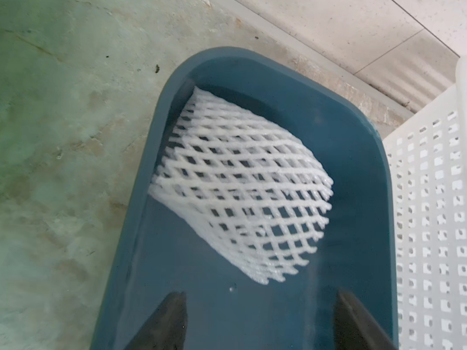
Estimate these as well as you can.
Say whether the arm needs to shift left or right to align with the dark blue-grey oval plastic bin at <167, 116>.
Left.
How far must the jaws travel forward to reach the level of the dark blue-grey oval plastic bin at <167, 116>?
Roughly 0.060 m.
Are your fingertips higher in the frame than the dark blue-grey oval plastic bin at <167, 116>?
No.
